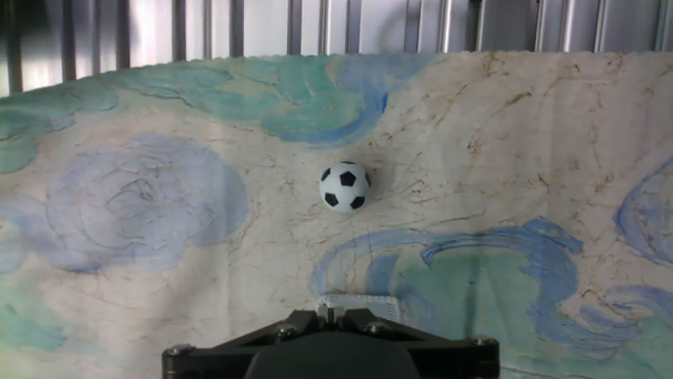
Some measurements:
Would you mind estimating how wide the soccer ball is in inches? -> My estimate is 1.3 inches.
